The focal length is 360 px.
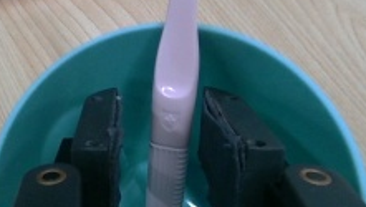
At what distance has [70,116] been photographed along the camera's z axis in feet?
0.31

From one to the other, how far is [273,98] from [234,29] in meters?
0.13

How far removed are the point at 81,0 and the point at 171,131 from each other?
17.7 cm

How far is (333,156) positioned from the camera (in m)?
0.08

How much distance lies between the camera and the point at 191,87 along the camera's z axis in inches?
3.39

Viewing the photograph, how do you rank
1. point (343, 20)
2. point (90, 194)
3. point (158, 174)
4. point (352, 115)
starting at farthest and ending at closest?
point (343, 20), point (352, 115), point (158, 174), point (90, 194)

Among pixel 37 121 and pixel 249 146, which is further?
pixel 37 121

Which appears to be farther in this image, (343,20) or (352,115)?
(343,20)

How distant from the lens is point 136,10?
9.09 inches

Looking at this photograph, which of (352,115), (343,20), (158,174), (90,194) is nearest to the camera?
(90,194)

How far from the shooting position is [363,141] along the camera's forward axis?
0.640ft

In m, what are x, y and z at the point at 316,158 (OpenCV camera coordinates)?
(0.031, 0.013, 0.091)

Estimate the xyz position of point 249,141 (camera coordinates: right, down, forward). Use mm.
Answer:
(13, 8, 78)

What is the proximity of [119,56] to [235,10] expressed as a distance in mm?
153

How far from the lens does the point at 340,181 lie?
7.2cm

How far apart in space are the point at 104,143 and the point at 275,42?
0.555 ft

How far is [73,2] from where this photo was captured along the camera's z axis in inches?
9.22

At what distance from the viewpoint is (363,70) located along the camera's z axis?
0.701 ft

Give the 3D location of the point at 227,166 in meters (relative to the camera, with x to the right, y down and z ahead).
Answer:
(0.009, 0.014, 0.082)

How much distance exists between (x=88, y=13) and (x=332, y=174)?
0.636 ft

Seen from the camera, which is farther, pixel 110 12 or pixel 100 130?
pixel 110 12

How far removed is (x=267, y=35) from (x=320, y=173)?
0.526 feet

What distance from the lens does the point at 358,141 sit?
0.640 feet
